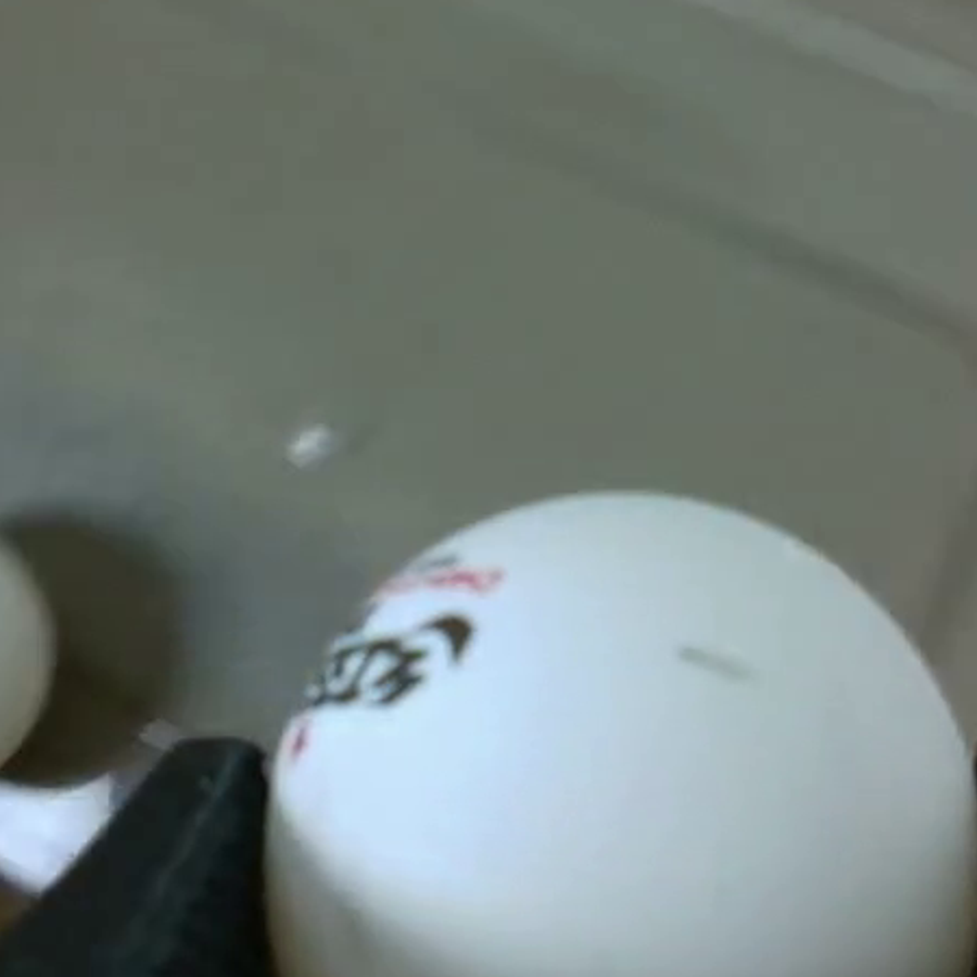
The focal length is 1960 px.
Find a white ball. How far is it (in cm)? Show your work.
Position in the image: (628, 821)
Endpoints: (274, 806), (973, 806)
Span in the image = 973 - 274 = 699 px
Real span: about 3.6 cm
Distance = focal length * real span / span in the image = 1960 * 3.6 / 699 = 10.1 cm
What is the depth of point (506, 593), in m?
0.10
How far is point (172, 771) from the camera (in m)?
0.11
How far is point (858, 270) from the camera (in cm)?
26.4
